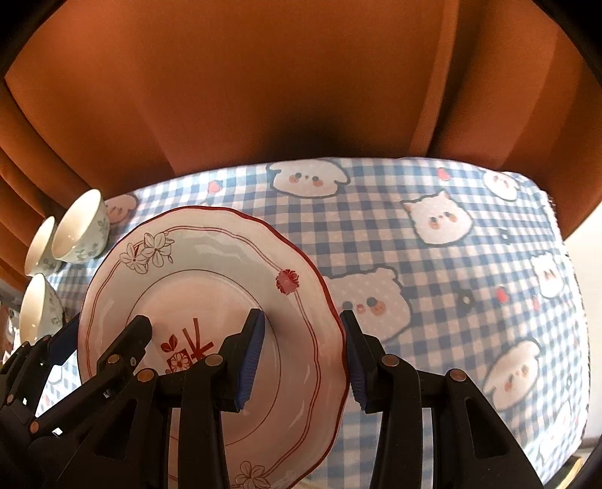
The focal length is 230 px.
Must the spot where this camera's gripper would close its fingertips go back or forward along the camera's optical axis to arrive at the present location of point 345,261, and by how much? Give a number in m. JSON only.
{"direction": "forward", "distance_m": 0.108}

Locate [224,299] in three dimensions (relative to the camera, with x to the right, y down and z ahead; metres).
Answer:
(-0.045, 0.024, 0.131)

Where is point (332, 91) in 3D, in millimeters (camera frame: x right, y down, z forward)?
(39, -195, 218)

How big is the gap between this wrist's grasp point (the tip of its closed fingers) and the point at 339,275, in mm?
111

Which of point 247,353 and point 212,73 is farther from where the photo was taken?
point 212,73

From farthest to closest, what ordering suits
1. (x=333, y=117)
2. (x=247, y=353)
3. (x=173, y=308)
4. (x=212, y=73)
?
(x=333, y=117) → (x=212, y=73) → (x=173, y=308) → (x=247, y=353)

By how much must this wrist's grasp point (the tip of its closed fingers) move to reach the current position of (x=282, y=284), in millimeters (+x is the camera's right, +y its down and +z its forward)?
(-9, -24, -18)

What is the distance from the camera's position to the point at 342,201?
27.7cm

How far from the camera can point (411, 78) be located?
0.182 meters

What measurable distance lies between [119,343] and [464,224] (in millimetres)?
365

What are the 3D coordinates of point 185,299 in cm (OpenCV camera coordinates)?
(-7.2, 2.6, 13.3)

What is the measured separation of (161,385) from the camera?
2.55 inches

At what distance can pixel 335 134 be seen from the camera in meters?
0.278

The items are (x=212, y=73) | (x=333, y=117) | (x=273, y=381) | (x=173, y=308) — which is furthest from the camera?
(x=333, y=117)

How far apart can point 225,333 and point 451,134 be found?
38.3 cm

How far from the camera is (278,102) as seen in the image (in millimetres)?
235

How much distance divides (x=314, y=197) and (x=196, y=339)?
0.712 ft

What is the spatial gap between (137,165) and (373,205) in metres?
0.364

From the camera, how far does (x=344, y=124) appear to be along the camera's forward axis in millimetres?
263

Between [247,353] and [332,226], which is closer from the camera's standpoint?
[247,353]

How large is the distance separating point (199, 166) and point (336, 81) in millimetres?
233

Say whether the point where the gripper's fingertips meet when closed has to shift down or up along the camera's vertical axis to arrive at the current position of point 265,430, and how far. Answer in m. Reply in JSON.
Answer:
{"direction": "down", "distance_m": 0.054}

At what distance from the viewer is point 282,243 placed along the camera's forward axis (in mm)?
114

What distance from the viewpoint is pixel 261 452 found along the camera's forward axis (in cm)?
8.5

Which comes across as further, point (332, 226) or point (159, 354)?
point (332, 226)

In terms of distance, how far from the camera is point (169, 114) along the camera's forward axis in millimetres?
224

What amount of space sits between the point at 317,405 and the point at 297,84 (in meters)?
0.292
